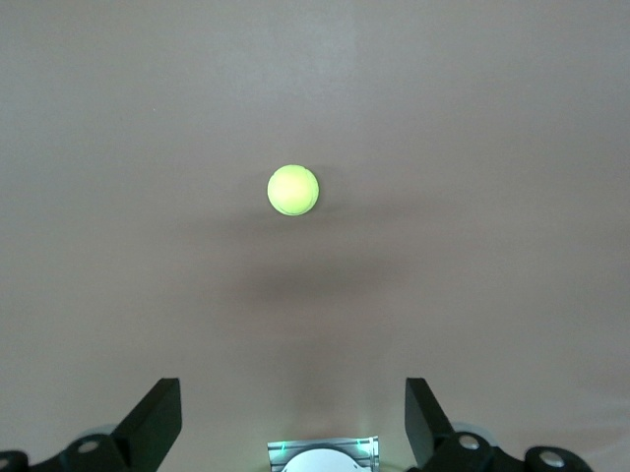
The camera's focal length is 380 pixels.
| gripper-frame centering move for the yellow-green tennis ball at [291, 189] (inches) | 0.9 to the left, then 3.9 up |
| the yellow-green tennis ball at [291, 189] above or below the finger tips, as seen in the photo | above |
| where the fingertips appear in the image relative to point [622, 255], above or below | below |
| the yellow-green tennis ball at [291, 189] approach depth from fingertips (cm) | 32.0 |
